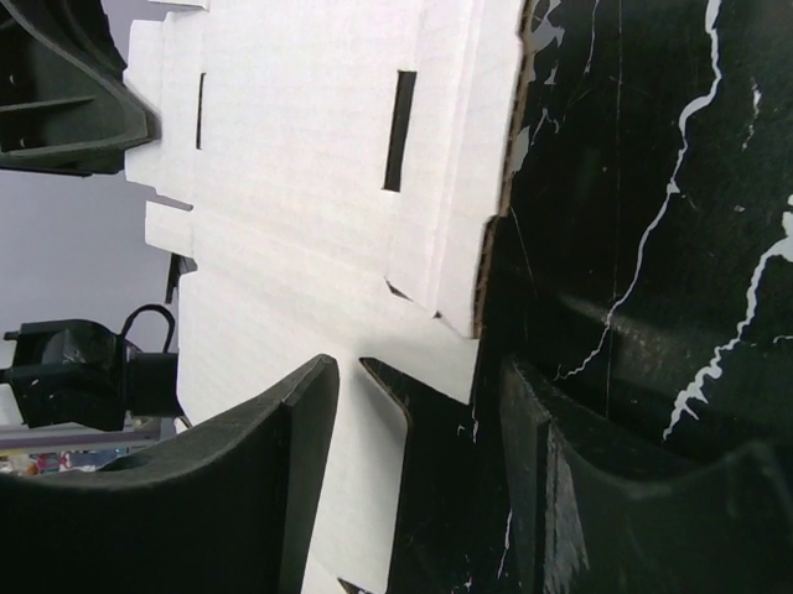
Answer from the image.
the cardboard at [338, 259] left or right of hand ... left
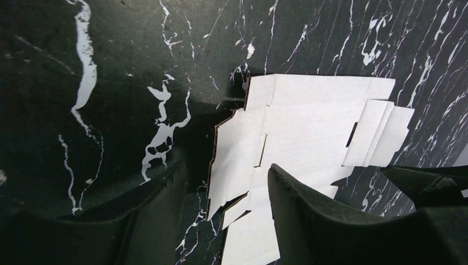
the cardboard at [290, 131] left or right of hand ... right
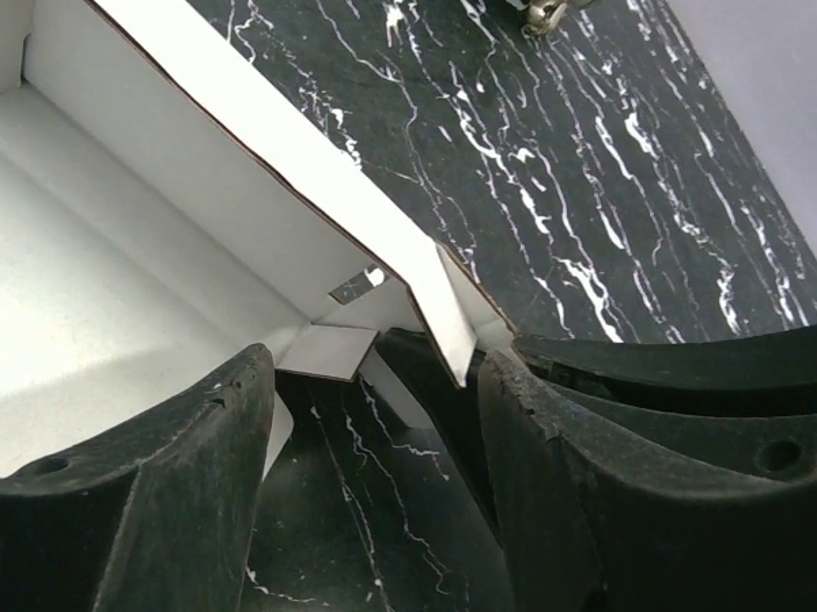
the box at [118, 231] left or right of hand ... left
